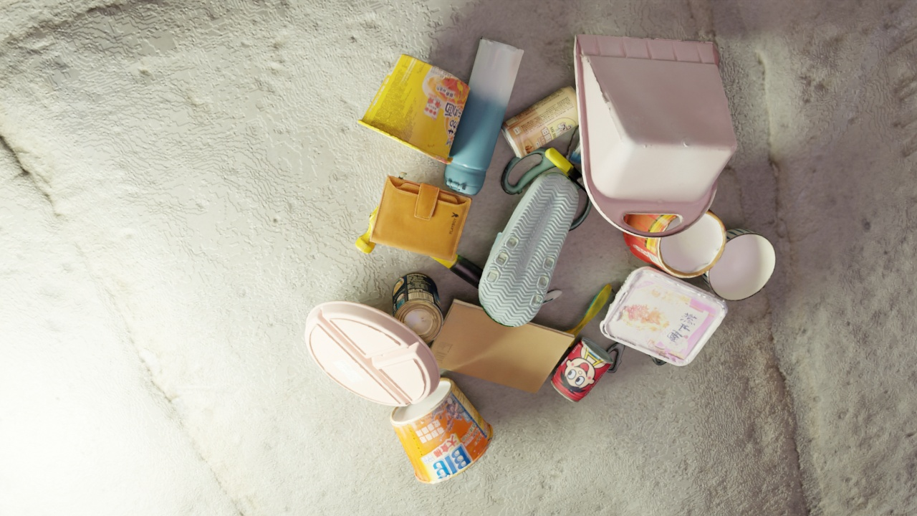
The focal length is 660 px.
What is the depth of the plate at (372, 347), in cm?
101.4
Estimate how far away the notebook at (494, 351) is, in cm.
108.7
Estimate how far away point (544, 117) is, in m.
0.931
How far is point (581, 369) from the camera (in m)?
1.076
